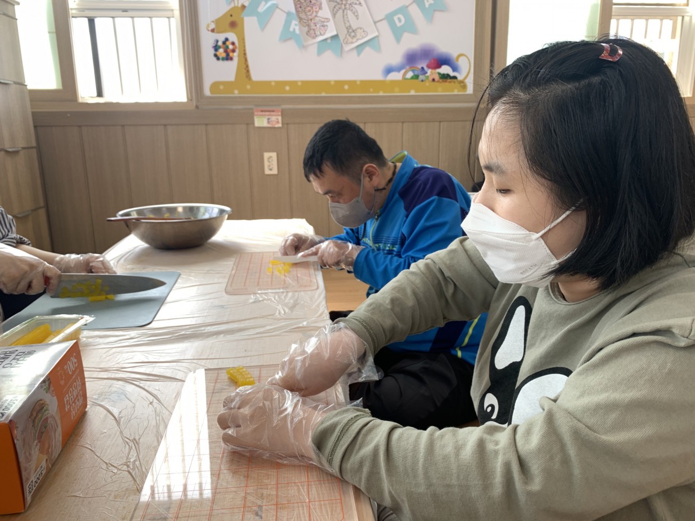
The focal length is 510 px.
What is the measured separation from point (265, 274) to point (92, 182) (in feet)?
5.72

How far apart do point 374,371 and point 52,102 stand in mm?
2402

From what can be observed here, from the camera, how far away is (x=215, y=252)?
150cm

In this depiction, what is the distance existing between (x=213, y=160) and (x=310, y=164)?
1.33 m

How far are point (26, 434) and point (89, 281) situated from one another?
0.66 meters

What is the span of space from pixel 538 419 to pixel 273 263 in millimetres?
984

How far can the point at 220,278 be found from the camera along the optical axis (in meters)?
1.25

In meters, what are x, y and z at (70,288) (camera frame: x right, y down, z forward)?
(-0.58, 0.06, 1.08)

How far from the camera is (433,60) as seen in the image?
8.54 feet

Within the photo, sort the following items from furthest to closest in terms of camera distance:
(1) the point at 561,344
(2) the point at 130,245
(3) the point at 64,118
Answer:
(3) the point at 64,118 → (2) the point at 130,245 → (1) the point at 561,344

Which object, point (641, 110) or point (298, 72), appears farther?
point (298, 72)

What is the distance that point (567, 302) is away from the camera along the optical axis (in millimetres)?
661

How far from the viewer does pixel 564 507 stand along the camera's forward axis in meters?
0.45

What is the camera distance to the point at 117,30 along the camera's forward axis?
8.40ft

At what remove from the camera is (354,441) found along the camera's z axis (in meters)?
0.53

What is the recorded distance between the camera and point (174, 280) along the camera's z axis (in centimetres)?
123

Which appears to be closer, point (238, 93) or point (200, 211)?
point (200, 211)

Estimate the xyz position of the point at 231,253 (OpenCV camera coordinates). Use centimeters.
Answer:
(-34, -2, 149)

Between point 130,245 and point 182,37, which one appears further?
point 182,37

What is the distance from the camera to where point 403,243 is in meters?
1.34

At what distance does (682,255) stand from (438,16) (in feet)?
7.70

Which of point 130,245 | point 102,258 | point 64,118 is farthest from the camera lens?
point 64,118

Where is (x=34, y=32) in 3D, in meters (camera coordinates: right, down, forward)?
(-1.47, -1.07, 2.41)
